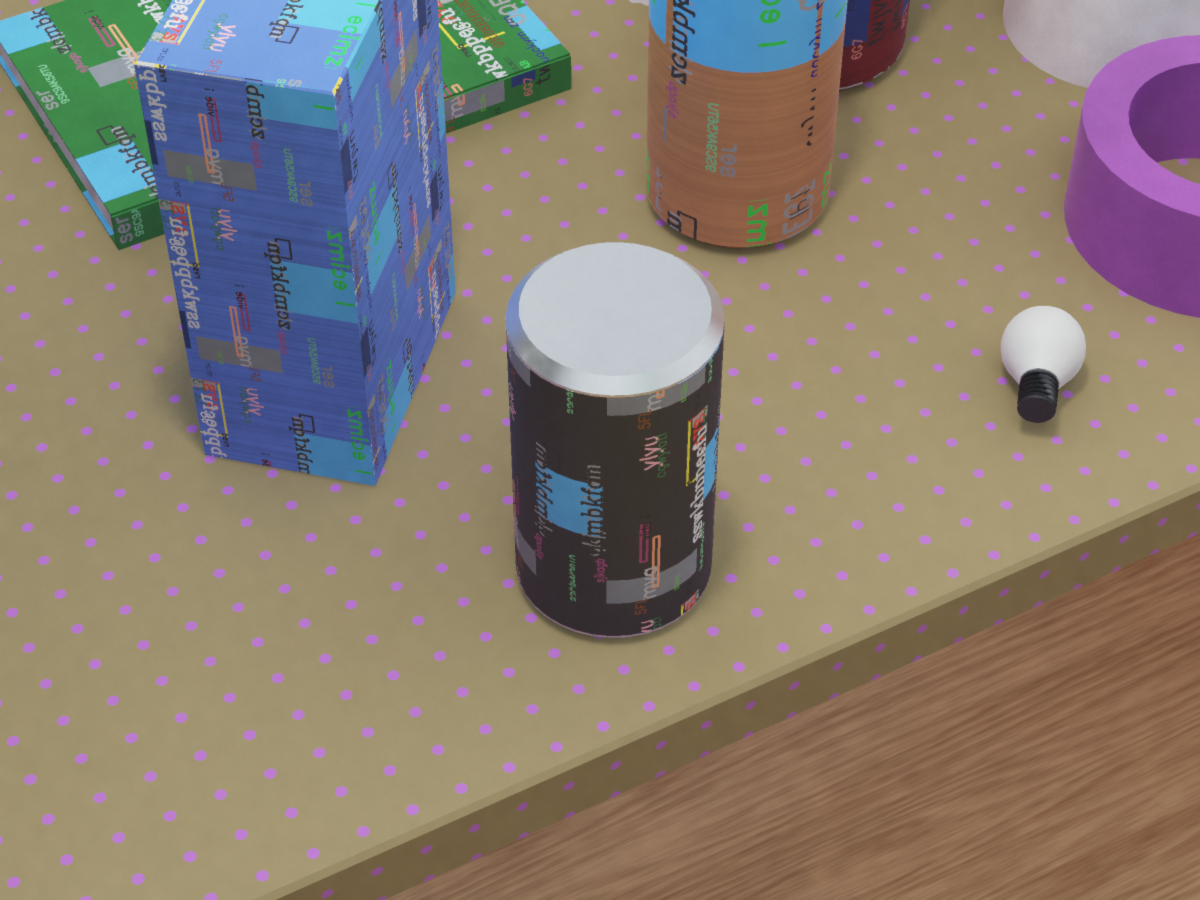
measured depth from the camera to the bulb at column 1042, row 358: 83 centimetres
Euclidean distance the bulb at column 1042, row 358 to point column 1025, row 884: 78 centimetres
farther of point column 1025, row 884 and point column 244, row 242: point column 1025, row 884
